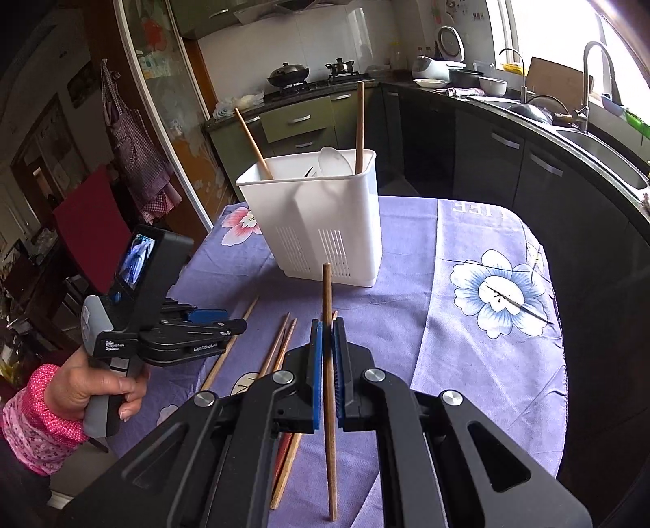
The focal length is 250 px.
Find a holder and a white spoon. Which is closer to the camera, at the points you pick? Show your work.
Holder: at (325, 219), depth ≈ 24.5 cm
White spoon: at (333, 163), depth ≈ 20.2 cm
Comparison: 20.2 < 24.5
Answer: white spoon
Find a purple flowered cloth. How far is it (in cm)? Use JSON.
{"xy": [467, 366], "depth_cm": 21.2}
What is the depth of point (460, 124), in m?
0.78
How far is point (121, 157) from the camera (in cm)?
86.9
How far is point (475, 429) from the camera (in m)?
0.05
